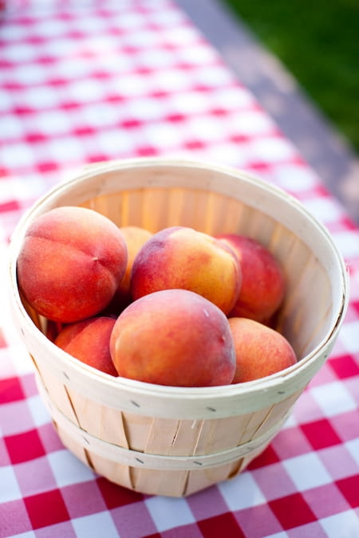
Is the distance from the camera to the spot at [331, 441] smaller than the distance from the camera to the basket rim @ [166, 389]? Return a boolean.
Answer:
False
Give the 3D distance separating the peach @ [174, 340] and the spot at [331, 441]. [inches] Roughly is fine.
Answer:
Around 8 inches
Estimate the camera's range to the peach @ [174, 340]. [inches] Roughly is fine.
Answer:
Around 22 inches
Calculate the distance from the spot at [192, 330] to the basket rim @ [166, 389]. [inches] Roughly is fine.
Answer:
Around 2 inches
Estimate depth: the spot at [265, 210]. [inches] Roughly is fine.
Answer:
Around 28 inches
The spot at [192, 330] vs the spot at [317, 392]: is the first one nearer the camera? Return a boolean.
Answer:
True
